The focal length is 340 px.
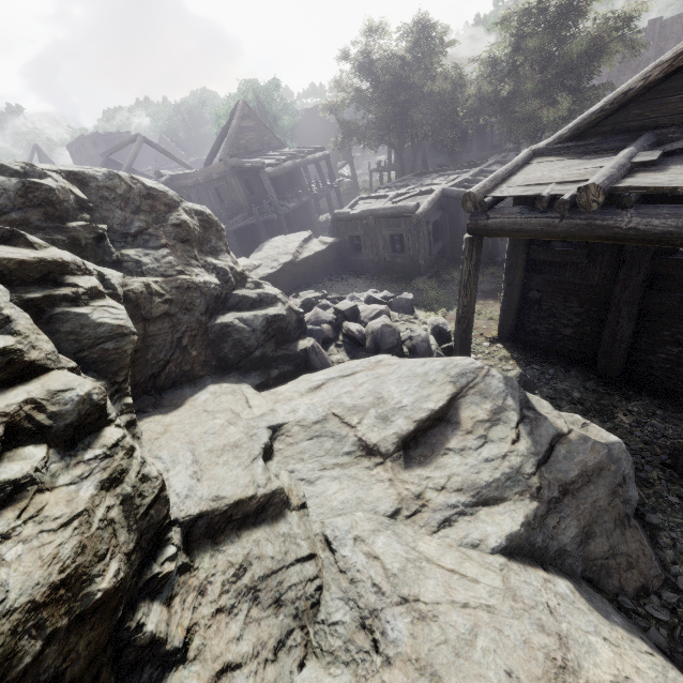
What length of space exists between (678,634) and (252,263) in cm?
1511

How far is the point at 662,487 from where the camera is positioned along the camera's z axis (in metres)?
5.81

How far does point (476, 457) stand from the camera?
17.5 ft

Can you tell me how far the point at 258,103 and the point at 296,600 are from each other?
4096 centimetres

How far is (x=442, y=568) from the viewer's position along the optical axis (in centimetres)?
400

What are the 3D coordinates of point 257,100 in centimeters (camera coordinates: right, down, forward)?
(-832, -2391, 3394)

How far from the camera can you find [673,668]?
3.82 m

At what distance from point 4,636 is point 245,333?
632 centimetres

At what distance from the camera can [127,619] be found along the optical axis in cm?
287

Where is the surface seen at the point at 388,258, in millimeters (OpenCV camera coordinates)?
(2148, -3817, 15774)

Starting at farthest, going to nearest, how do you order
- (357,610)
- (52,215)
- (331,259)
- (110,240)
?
(331,259) > (110,240) > (52,215) > (357,610)

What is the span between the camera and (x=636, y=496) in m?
5.39

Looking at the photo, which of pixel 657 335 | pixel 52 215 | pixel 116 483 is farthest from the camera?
pixel 657 335

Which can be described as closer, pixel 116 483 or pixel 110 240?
pixel 116 483

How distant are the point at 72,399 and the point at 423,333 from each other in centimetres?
794

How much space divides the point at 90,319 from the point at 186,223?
155 inches

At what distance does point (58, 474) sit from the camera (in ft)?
8.86

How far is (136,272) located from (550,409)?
307 inches

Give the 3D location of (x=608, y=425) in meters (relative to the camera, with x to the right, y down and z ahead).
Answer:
(5.51, 1.74, 7.07)

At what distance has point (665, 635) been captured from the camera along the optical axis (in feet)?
14.0

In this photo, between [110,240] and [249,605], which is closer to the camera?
[249,605]

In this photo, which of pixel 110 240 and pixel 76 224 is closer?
pixel 76 224

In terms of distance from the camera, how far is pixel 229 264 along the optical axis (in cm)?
874
